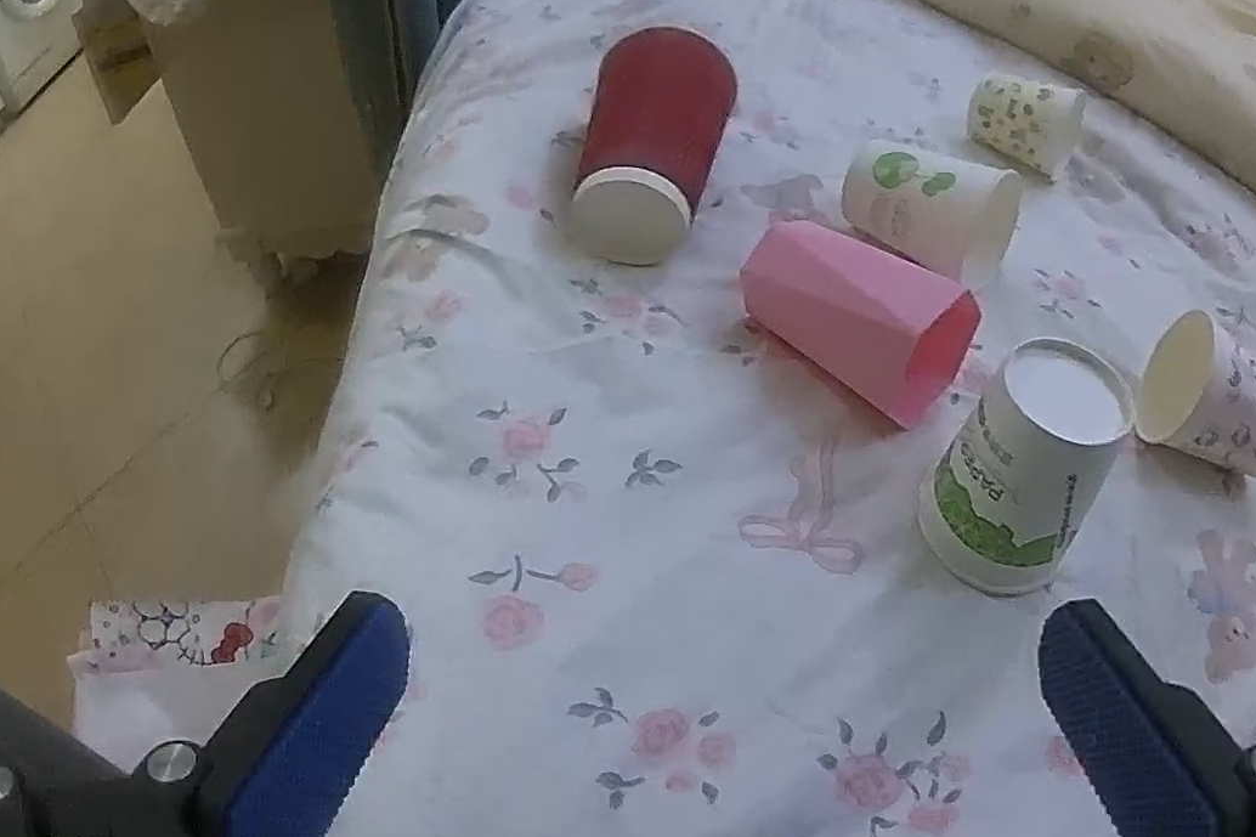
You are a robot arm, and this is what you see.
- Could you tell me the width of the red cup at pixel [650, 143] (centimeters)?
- 6.9 cm
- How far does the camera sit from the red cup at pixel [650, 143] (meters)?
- 0.356 m
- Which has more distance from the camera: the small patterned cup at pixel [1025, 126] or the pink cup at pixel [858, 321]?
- the small patterned cup
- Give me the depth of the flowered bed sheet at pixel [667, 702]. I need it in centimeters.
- 23.1 cm
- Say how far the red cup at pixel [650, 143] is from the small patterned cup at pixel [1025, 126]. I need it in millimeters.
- 263 mm
